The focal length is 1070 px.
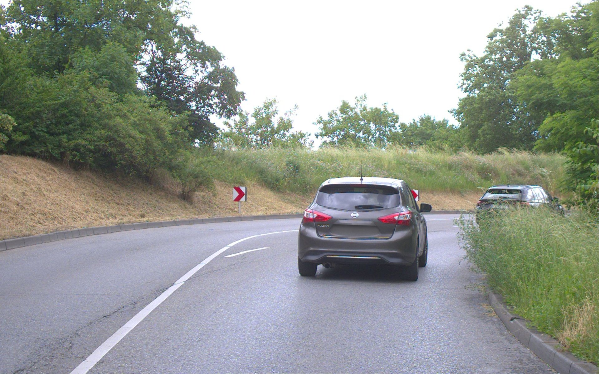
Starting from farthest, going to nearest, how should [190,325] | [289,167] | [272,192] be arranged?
[289,167] > [272,192] > [190,325]

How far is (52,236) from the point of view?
70.6 feet

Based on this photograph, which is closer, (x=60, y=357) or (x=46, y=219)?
(x=60, y=357)

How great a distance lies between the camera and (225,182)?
41.1 metres

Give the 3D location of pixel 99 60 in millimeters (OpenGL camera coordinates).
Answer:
(-6540, 4031, -35356)

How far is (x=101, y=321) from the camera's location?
1075 cm

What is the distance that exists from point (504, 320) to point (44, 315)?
4928mm

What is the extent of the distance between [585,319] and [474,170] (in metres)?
49.2

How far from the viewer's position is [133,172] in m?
35.9

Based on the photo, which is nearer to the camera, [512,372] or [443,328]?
[512,372]

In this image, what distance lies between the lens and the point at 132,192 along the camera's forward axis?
33.8 m

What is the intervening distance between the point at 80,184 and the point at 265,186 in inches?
528

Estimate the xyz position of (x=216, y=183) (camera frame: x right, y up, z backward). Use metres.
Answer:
(-2.84, 0.00, -37.26)

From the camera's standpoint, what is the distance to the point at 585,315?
8.90 m

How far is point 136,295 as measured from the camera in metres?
12.8

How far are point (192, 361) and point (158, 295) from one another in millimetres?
4524

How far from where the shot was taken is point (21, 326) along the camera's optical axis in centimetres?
1027

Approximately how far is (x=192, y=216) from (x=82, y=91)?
5.19 meters

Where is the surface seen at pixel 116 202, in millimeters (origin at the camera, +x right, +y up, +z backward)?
(-5440, -582, -32124)

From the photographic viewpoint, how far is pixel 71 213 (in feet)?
91.2

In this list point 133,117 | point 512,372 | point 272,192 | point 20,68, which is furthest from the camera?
point 272,192

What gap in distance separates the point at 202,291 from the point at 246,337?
3.80 meters

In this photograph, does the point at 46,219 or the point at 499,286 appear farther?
the point at 46,219
